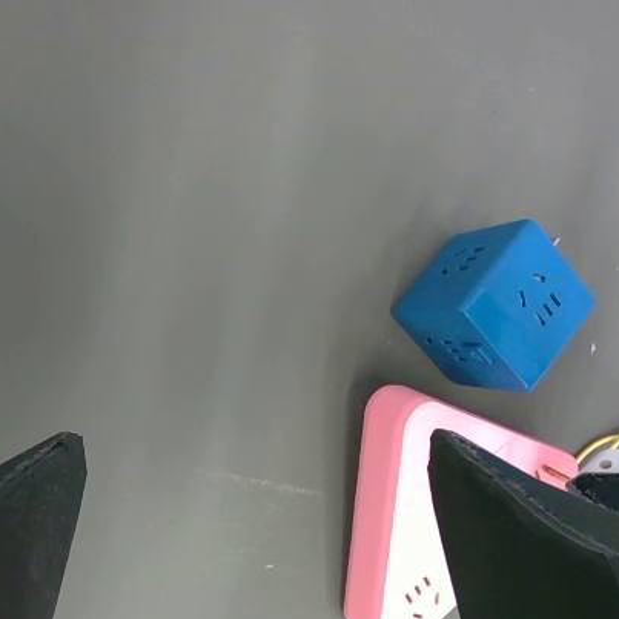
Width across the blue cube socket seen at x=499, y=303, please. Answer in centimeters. About 7.8cm across.
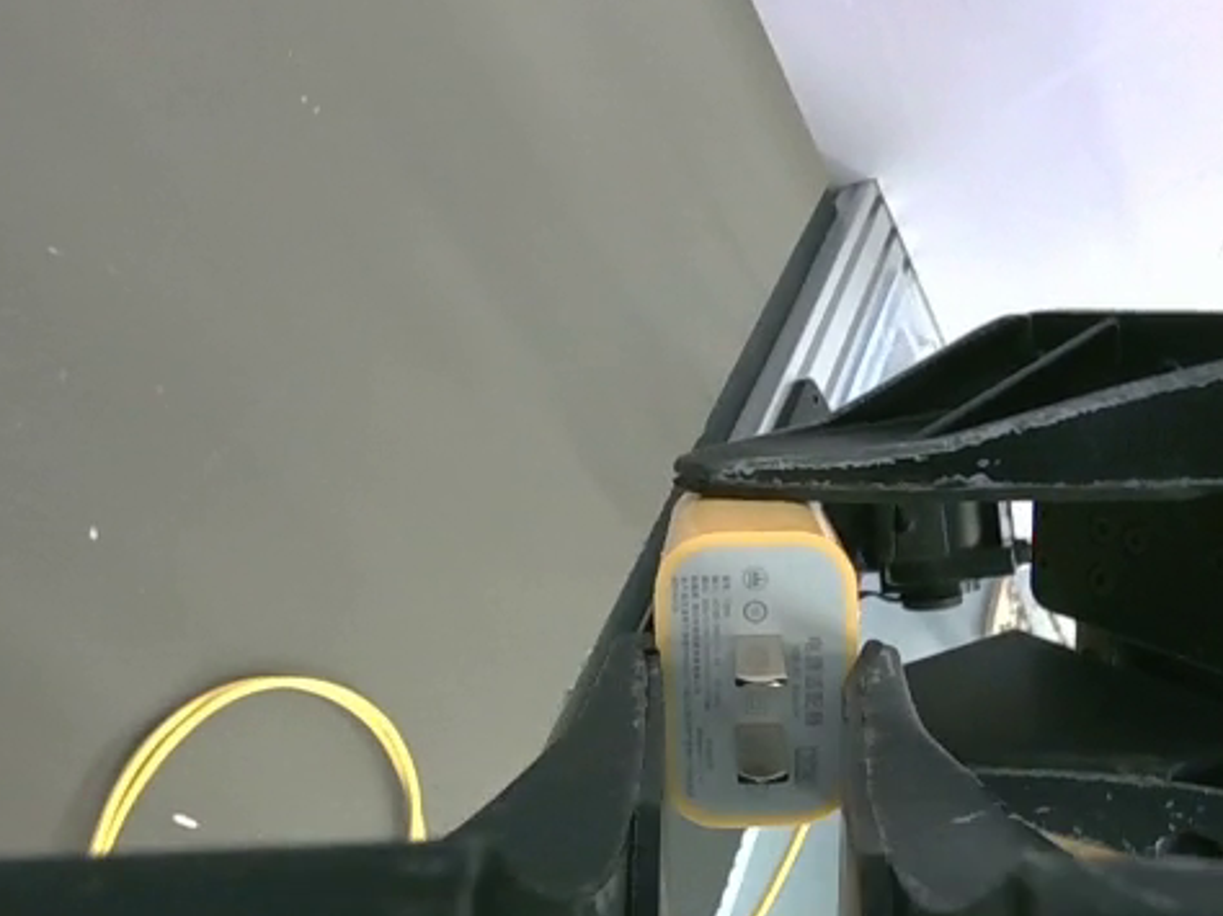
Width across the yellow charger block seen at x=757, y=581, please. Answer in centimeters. About 2.5cm across.
